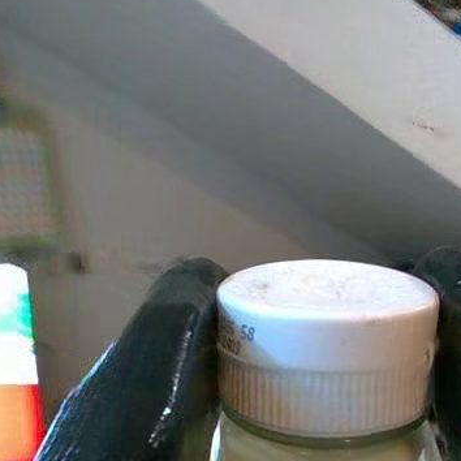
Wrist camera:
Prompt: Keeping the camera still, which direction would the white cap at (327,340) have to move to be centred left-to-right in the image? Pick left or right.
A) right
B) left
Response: B) left

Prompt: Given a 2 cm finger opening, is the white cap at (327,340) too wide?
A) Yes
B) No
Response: A) Yes

